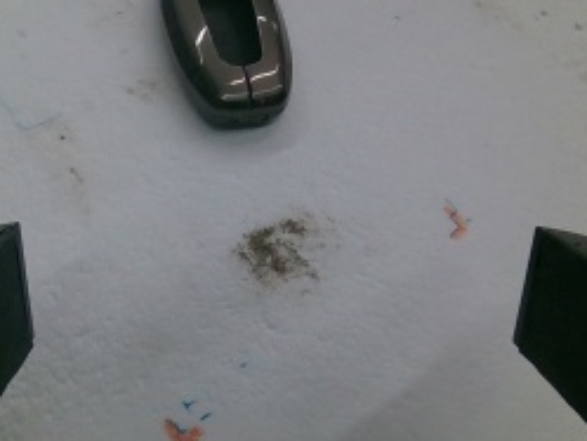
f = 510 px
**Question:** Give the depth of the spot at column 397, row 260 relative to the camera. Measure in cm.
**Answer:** Roughly 15.3 centimetres

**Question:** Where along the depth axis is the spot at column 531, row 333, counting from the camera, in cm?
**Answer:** Roughly 9.7 centimetres

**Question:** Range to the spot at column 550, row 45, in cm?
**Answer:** Roughly 21.7 centimetres

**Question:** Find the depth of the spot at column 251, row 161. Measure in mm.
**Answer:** Roughly 162 millimetres

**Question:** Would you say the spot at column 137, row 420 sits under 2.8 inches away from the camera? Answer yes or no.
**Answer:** No

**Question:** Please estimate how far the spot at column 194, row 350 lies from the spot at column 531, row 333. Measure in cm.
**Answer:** Roughly 7.5 centimetres

